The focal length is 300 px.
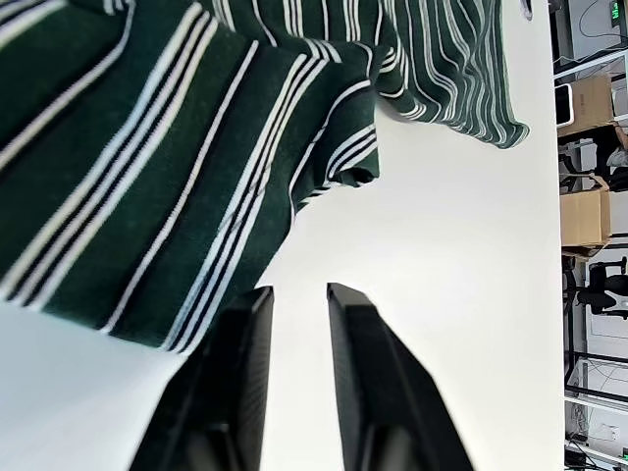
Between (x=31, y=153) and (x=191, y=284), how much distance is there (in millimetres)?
54

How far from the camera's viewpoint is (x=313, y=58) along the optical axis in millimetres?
128

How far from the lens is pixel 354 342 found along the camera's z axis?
66mm

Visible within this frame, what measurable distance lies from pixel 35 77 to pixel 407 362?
116 millimetres

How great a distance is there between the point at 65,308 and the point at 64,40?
73 millimetres

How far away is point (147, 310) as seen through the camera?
0.09m

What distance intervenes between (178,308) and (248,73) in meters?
0.09

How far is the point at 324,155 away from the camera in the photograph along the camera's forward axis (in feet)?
0.44

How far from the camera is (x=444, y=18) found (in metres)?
0.21

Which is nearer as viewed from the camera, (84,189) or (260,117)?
(84,189)

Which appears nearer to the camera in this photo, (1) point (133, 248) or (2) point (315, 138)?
(1) point (133, 248)

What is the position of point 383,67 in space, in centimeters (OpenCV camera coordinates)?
(4.0, -10.5, 16.4)

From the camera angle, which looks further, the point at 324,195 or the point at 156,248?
the point at 324,195

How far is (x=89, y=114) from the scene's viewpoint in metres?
0.08

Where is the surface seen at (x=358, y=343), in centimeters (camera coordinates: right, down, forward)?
(1.1, 1.9, 6.5)

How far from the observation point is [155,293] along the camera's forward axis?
0.10 metres

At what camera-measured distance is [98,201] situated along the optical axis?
0.279ft

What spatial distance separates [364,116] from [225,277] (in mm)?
97

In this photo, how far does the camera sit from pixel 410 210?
0.20 meters

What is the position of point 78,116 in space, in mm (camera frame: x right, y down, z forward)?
(-64, -39, 82)
